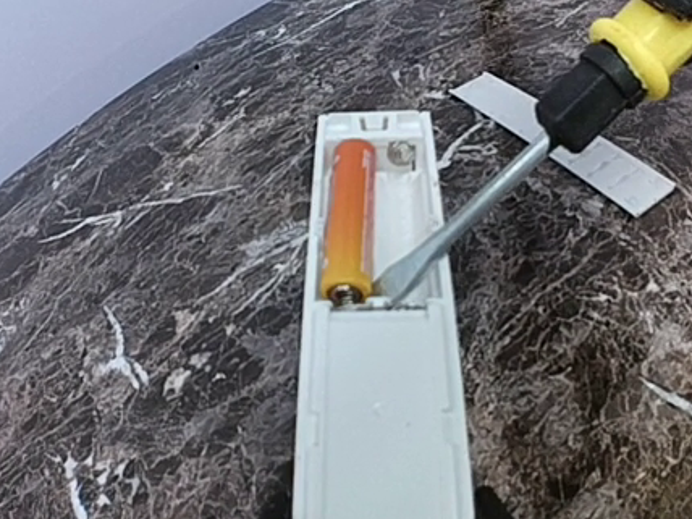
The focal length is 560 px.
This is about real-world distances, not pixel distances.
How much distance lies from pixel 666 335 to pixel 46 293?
338mm

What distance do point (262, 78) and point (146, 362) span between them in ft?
0.855

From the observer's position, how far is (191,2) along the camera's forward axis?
1.798ft

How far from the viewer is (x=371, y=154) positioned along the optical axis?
12.9 cm

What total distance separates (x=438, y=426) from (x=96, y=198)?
36.0cm

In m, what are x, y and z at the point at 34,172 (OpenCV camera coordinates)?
(-0.292, -0.077, 0.459)

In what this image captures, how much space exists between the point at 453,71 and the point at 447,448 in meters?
0.304

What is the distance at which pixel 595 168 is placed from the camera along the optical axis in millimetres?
242

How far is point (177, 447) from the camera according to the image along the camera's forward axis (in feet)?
0.704

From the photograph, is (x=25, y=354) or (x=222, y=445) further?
(x=25, y=354)

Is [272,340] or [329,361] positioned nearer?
[329,361]

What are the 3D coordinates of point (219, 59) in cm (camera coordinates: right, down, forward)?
(-12.1, -18.6, 48.7)

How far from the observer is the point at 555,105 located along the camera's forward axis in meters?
0.091

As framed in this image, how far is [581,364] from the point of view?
184mm

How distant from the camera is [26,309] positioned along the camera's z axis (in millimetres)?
315

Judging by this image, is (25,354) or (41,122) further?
(41,122)

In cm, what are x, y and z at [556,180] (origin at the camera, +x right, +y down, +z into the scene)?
(10.0, -3.7, 24.8)

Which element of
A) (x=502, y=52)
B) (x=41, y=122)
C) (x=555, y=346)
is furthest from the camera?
(x=41, y=122)

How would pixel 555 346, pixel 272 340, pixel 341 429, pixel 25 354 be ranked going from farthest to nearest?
1. pixel 25 354
2. pixel 272 340
3. pixel 555 346
4. pixel 341 429

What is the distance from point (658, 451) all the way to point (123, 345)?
0.241m

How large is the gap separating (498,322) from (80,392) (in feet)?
0.661

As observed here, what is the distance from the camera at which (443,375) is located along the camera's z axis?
0.307 ft

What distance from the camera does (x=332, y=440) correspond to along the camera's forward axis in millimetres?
88
